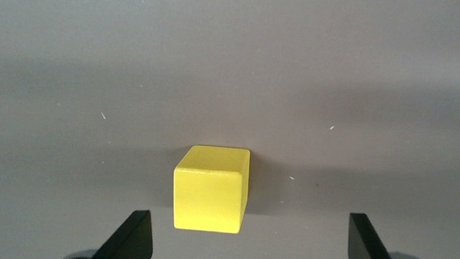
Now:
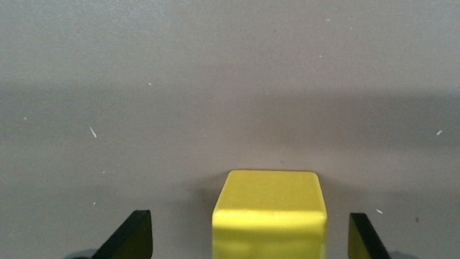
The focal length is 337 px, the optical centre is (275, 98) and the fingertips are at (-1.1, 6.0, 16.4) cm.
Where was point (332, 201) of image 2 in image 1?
[259, 170]
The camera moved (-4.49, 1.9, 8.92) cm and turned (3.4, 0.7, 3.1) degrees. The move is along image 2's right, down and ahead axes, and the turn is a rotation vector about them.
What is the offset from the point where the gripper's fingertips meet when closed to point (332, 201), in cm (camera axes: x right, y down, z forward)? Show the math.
Same point in image 1: (259, 170)
Lens distortion: small
Corrected for the turn = (259, 170) rotated by (-3.4, -0.7, -3.1) degrees = (259, 192)
Shift in x = 259 - 332 = -73 px
Pixels from centre = 259 - 275 = -16 px
Depth = (focal length * move right - pixels from centre * move ahead) / shift = (337 * (-4.49) - (-16) * 8.92) / (-73) = (-1513.13 - (-142.72)) / (-73) = -1370.41 / (-73) = 18.8 cm
Right of the camera = (x - centre x) * depth / focal length = (332 - 275) * 18.8 / 337 = 3.2 cm
Down from the camera = (y - centre y) * depth / focal length = (201 - 98) * 18.8 / 337 = 5.7 cm
Offset = (right, down, depth) - fingertips = (3.2, 5.7, 18.8) - (-1.1, 6.0, 16.4) = (4.3, -0.3, 2.4) cm
Is that point where the fingertips would close? no
